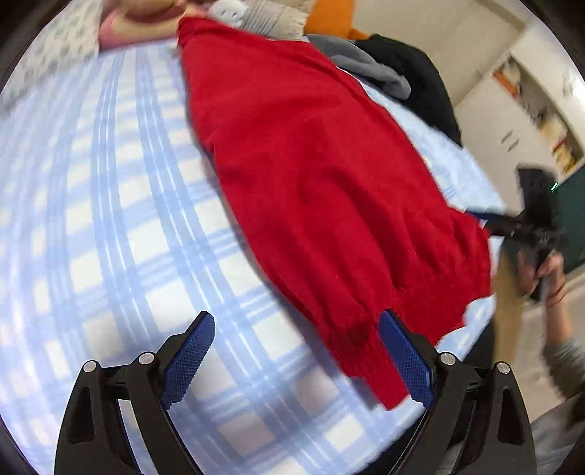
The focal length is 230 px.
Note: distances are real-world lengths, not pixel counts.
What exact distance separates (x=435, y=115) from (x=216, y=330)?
73.3 centimetres

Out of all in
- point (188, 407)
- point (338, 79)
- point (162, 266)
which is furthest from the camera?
point (338, 79)

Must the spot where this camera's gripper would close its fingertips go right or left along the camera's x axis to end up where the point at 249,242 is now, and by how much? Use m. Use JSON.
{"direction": "left", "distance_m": 0.032}

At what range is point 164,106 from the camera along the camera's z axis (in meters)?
0.179

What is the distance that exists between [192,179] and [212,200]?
0.026m

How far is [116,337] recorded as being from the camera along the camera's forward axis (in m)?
0.098

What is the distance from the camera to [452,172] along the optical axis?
16.26 inches

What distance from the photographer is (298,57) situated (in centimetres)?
26.1

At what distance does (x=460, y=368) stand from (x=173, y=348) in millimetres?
108

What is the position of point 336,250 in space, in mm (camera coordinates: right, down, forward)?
(26, 0, 147)

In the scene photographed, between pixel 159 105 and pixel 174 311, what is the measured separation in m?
0.220

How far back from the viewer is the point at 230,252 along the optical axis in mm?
150

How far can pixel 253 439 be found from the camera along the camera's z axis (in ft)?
0.342

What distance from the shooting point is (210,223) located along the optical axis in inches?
6.00

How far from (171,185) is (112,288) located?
8.9 centimetres

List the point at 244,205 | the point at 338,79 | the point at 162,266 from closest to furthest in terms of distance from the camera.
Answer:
the point at 162,266
the point at 244,205
the point at 338,79

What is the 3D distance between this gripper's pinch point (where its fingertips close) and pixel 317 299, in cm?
1.7

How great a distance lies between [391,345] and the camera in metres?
0.091

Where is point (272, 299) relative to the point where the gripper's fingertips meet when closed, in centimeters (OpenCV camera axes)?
(-1.6, -0.2, 1.9)

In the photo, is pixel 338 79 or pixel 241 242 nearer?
pixel 241 242

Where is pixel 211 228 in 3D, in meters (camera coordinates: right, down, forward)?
(-0.060, -0.015, 0.151)

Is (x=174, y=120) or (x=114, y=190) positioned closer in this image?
(x=114, y=190)

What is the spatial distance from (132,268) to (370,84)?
2.195ft

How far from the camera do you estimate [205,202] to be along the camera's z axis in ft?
0.514

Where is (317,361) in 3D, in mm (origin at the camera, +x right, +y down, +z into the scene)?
(15, 78, 144)

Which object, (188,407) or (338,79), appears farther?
(338,79)

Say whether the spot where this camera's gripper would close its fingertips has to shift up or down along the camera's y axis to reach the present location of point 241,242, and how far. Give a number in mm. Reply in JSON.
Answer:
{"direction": "up", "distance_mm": 40}
